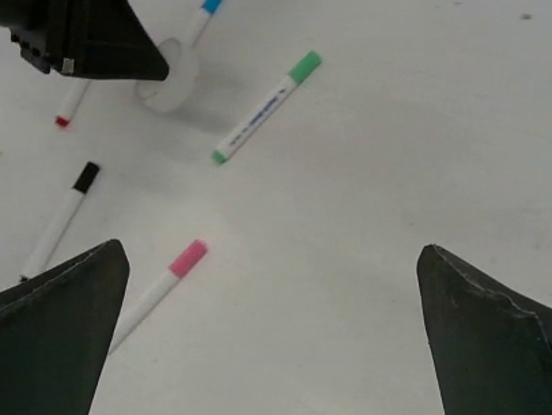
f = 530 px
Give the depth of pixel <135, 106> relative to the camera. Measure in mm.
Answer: It's roughly 522 mm from the lens.
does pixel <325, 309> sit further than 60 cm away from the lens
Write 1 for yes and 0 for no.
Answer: 0
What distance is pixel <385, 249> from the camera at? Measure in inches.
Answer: Somewhere near 13.7 in.
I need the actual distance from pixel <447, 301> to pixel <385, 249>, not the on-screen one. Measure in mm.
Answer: Roughly 228 mm.
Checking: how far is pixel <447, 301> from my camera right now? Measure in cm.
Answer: Approximately 12.2 cm.
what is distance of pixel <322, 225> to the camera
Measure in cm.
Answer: Somewhere near 37.6 cm.
